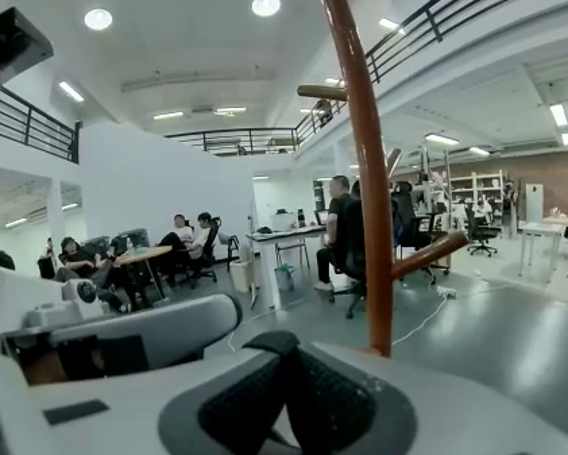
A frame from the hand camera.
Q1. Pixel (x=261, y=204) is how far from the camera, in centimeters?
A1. 498.1 centimeters

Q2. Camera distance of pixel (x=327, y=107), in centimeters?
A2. 486.5 centimeters

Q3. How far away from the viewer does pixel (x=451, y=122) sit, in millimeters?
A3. 3135 millimeters

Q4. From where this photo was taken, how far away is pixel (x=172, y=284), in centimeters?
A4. 321.1 centimeters

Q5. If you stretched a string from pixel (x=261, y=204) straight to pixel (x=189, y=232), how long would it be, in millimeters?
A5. 2023 millimeters

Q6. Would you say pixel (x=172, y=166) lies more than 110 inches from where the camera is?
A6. yes

